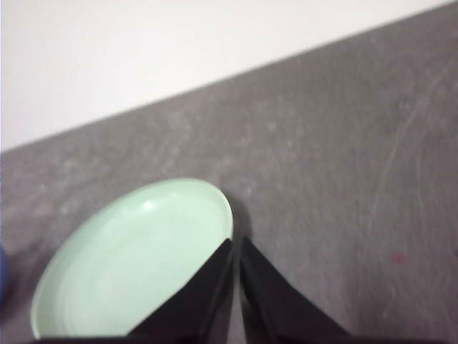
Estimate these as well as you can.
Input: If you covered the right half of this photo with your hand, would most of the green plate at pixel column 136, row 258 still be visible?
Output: yes
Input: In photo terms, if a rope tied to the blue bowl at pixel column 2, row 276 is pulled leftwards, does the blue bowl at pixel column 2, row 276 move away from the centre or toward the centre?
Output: away from the centre
